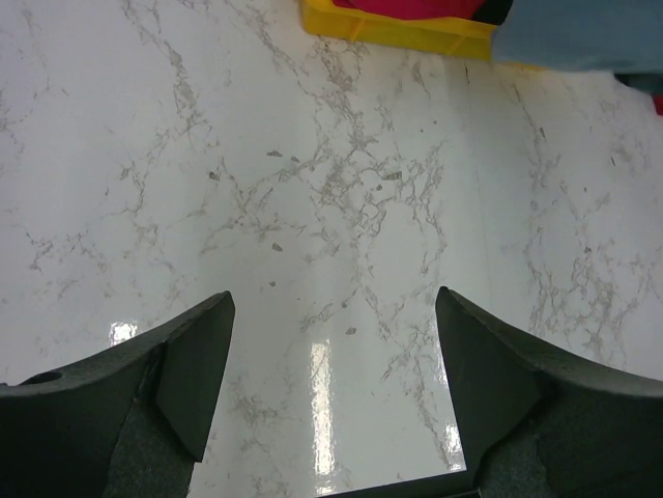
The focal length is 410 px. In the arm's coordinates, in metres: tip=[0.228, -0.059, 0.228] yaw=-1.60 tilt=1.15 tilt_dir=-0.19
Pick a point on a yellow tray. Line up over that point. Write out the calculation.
Yellow tray: at (457, 36)
Spot straight below the gripper: (250, 329)
Offset right in the image ≈ 0.204 m
Offset up in the image ≈ 0.315 m
Image right, in the arm's axes = (cos(yaw), sin(yaw)) = (cos(-1.60), sin(-1.60)) = (-0.029, -1.000)
Image up, in the arm's axes = (-sin(yaw), cos(yaw)) = (1.000, -0.029)
Move = offset right · image right + offset up · image up = 0.204 · (-0.029, -1.000) + 0.315 · (1.000, -0.029) = (0.309, -0.213) m
Goal = tip + move = (0.228, -0.059) + (0.309, -0.213) = (0.537, -0.272) m
Length of the move = √(0.309² + (-0.213)²) = 0.375 m
Lined up already (within 0.02 m)? 0.375 ≥ 0.02, so no
